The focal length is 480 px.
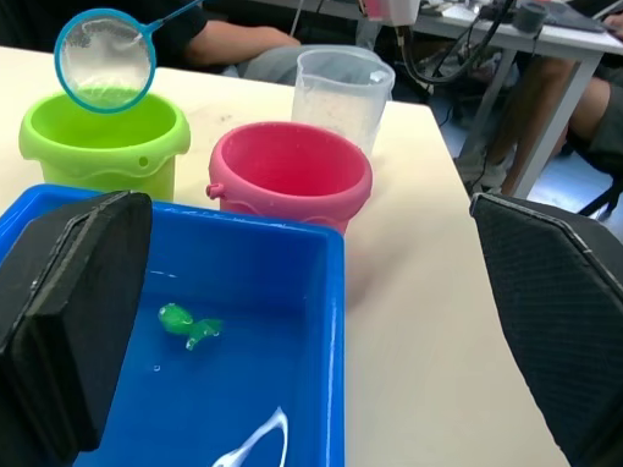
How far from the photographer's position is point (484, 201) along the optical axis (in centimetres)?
9.7

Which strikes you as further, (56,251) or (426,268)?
(426,268)

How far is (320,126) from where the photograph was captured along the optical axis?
1.417 ft

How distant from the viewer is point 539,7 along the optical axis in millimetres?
962

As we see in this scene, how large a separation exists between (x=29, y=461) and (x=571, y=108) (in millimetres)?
1194

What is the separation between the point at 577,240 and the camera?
0.072 metres

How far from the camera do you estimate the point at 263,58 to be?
3.069ft

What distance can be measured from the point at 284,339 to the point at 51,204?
0.536ft

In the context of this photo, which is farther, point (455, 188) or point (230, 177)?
point (455, 188)

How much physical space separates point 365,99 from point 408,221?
12.1cm

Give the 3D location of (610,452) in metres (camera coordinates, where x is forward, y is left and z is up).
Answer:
(0.067, -0.040, -0.030)

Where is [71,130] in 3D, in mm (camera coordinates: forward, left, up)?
(356, 184, 79)

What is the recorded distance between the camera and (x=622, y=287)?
63mm

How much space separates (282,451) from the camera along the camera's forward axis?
0.786ft

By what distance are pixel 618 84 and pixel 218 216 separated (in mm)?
1188

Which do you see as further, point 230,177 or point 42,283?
point 230,177

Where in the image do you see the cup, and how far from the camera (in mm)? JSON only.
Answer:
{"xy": [341, 91], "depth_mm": 402}

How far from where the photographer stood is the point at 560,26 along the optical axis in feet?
3.385
